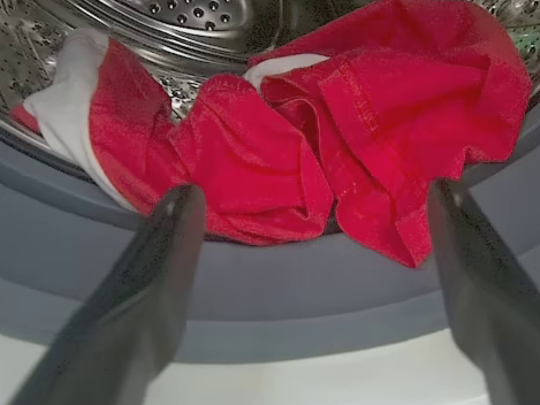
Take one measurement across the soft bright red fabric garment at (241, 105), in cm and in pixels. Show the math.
True size: about 19.9 cm
Edges: (95, 84), (513, 145)
Size in the image = sqrt((513 - 95)^2 + (145 - 84)^2) = 422 px
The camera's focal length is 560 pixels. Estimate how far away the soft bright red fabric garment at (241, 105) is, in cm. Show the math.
Depth = focal length * true size / size in the image = 560 * 19.9 / 422 = 26.4 cm
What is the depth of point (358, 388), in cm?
26.6
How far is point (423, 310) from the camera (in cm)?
23.1
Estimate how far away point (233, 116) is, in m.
0.256
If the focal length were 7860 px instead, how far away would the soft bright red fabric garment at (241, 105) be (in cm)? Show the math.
Depth = focal length * true size / size in the image = 7860 * 19.9 / 422 = 370.6 cm
